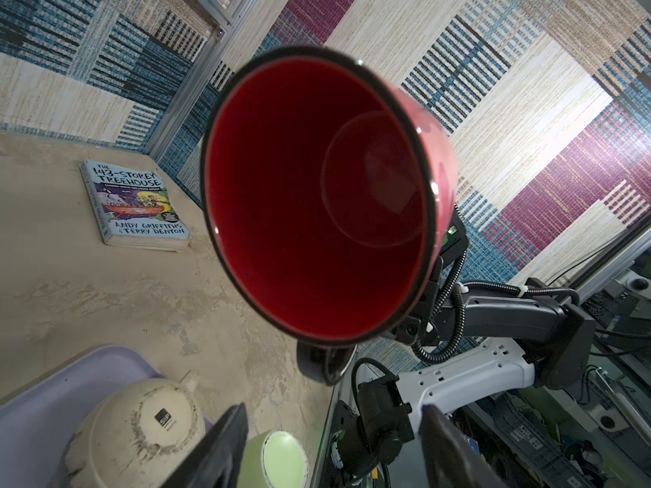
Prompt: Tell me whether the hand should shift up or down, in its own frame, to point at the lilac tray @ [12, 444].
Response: down

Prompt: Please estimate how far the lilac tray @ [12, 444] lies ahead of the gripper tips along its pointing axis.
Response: 2.7 inches

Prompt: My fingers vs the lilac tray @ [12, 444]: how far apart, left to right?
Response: left: 10.3 inches

